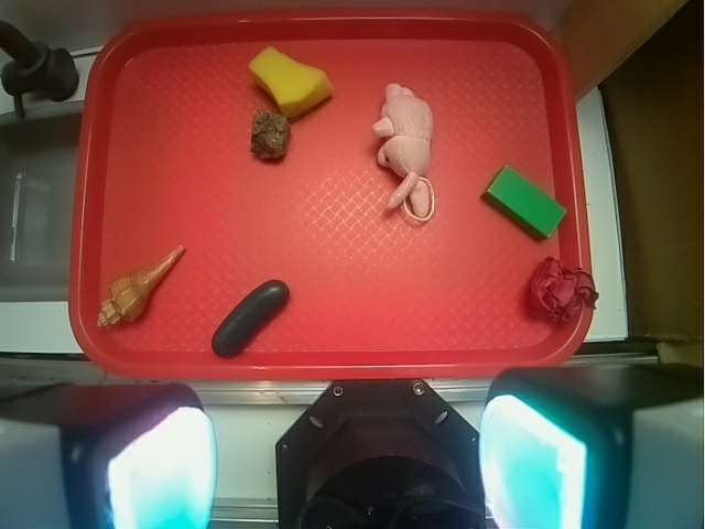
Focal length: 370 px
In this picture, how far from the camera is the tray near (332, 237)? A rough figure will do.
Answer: about 31 cm
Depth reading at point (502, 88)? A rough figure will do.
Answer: about 32 cm
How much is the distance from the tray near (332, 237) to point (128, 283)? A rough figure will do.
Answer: about 17 cm
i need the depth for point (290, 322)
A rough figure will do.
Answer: about 30 cm
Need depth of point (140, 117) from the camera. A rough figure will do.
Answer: about 32 cm
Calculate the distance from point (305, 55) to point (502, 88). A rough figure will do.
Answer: about 18 cm
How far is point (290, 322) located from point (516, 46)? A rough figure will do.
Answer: about 33 cm
